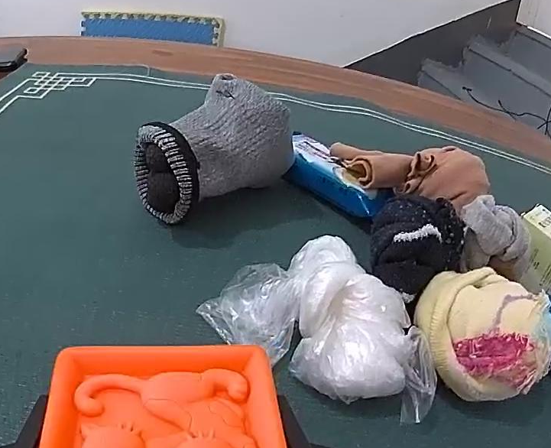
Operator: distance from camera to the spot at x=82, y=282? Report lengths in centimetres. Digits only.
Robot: 20.5
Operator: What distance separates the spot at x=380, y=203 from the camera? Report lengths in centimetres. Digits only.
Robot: 29.8
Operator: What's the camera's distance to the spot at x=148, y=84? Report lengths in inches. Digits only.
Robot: 18.0
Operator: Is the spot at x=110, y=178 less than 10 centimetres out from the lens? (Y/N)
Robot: N.
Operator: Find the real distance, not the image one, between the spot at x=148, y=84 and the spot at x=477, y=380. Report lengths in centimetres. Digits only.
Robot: 40.7
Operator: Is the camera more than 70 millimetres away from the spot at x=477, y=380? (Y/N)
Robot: Y.
